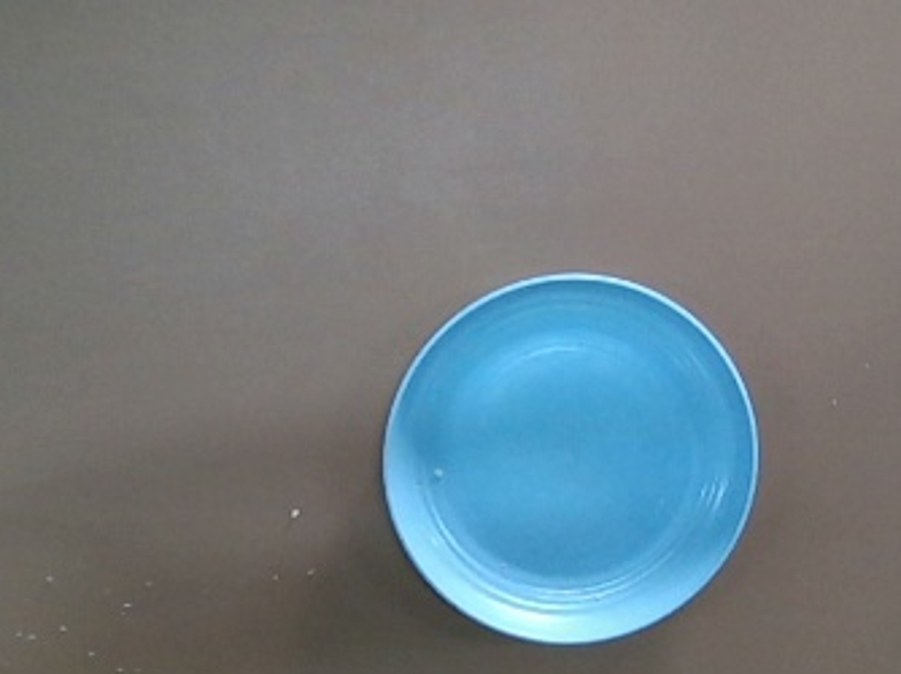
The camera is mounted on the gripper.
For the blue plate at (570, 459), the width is 19.7 cm.
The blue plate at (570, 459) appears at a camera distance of 56.7 cm.
